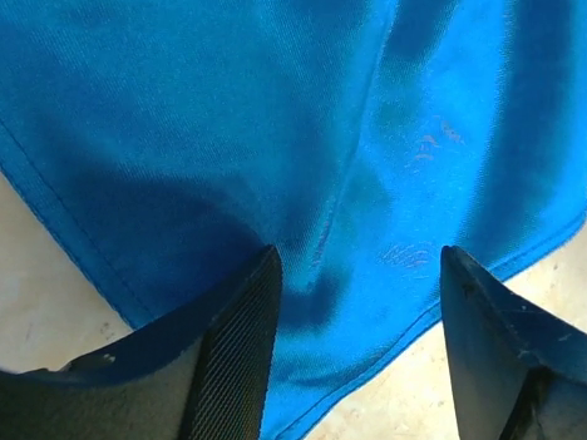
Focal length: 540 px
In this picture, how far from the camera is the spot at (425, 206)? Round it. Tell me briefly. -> Looks like 18 centimetres.
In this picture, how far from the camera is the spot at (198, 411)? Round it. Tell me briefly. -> Looks like 8 centimetres.
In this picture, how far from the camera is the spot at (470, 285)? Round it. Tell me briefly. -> Looks like 11 centimetres.
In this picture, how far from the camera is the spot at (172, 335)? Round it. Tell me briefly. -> Looks like 9 centimetres.
